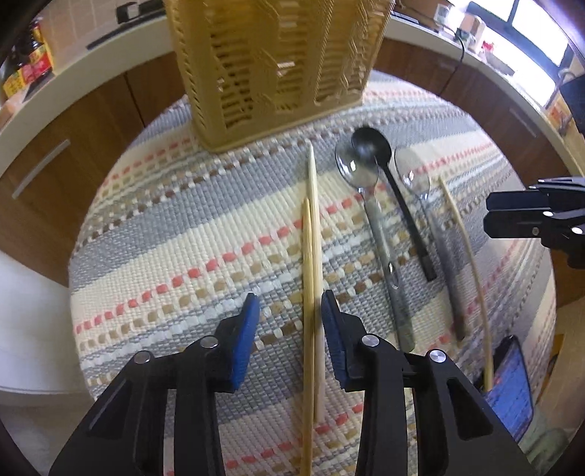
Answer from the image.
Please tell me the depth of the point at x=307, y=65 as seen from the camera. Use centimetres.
The camera is 13.9 centimetres from the point at x=307, y=65.
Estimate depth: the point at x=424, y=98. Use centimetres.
It's 25.9 centimetres away.
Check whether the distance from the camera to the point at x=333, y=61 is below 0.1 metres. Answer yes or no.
No
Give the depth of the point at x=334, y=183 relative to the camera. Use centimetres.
Close to 17.0 centimetres.
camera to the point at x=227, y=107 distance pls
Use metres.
That's 0.143 metres.
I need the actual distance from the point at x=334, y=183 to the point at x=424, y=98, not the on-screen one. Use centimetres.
About 26.1 centimetres.
